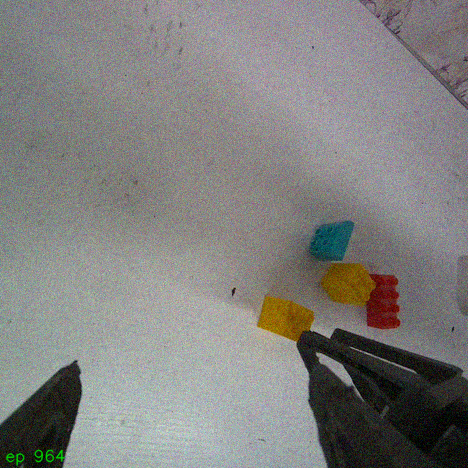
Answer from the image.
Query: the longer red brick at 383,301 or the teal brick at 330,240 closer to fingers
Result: teal brick
